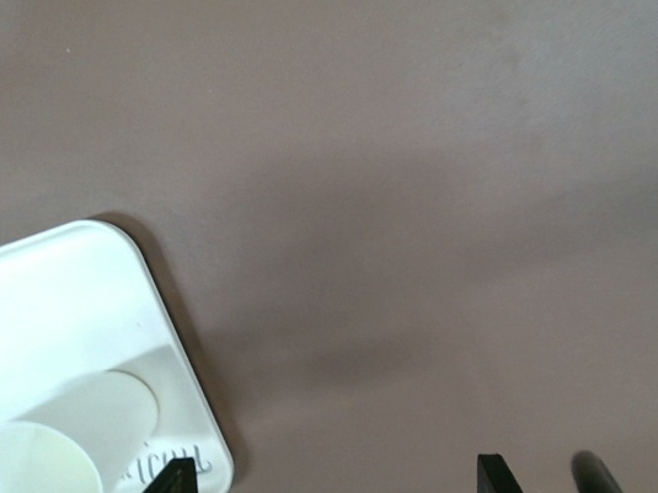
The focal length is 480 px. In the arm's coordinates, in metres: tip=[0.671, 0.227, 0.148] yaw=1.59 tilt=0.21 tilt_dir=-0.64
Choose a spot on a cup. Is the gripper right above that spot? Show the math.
Cup: pixel (49, 465)
Where the gripper would land: (379, 317)
Error right in the image ≈ -0.210 m
Error up in the image ≈ -0.091 m
Image right, in the arm's axes = (cos(yaw), sin(yaw)) = (cos(1.59), sin(1.59)) = (-0.019, 1.000)
Image up, in the arm's axes = (-sin(yaw), cos(yaw)) = (-1.000, -0.019)
Move = error right * image right + error up * image up = -0.210 * (-0.019, 1.000) + (-0.091) * (-1.000, -0.019) = (0.095, -0.208) m
Goal = tip + move = (0.671, 0.227) + (0.095, -0.208) = (0.766, 0.019) m
Length of the move = sqrt(0.095^2 + (-0.208)^2) = 0.229 m
Lined up (within 0.02 m)? 0.229 >= 0.02, so no
